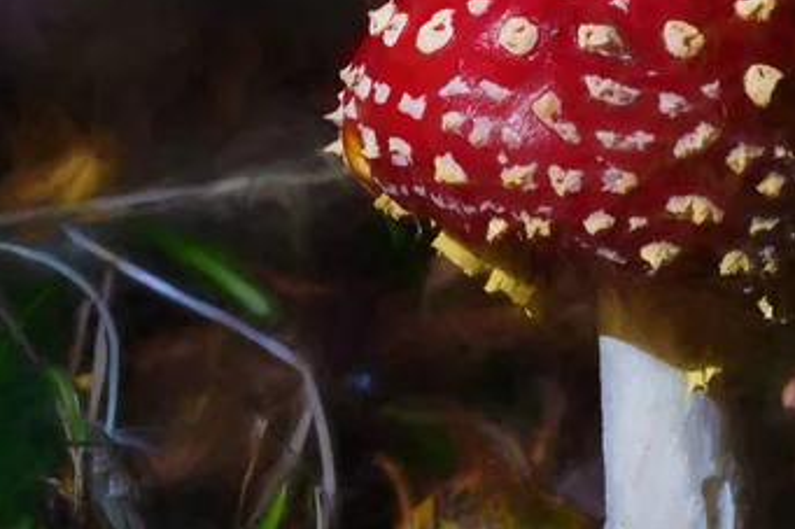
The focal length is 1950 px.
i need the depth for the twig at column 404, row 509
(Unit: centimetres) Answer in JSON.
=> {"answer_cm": 28.3}
